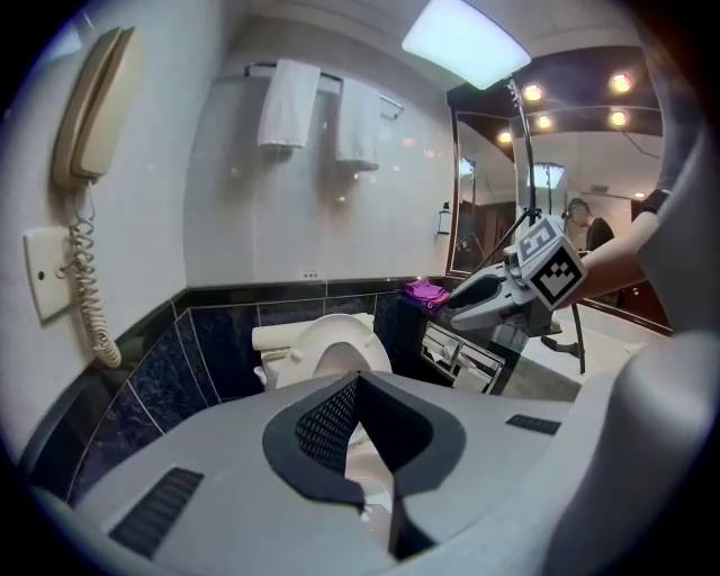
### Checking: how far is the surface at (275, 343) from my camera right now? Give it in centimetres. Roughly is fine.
about 49 centimetres

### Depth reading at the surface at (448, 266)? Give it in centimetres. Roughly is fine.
about 90 centimetres

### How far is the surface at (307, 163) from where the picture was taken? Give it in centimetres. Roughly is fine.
about 47 centimetres

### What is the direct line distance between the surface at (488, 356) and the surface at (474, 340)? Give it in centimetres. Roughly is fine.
about 7 centimetres

